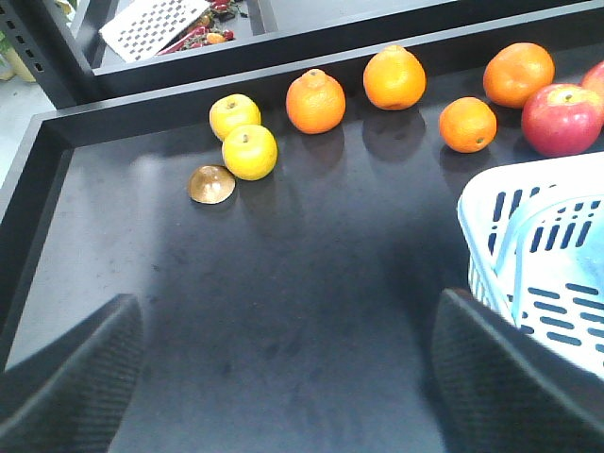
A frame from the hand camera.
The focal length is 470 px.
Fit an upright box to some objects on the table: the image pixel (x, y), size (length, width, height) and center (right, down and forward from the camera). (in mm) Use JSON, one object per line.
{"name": "orange fruit", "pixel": [467, 125], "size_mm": [64, 55, 69], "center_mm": [224, -128, 644]}
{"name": "yellow apple", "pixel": [249, 152], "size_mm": [75, 64, 64], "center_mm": [-72, -98, 678]}

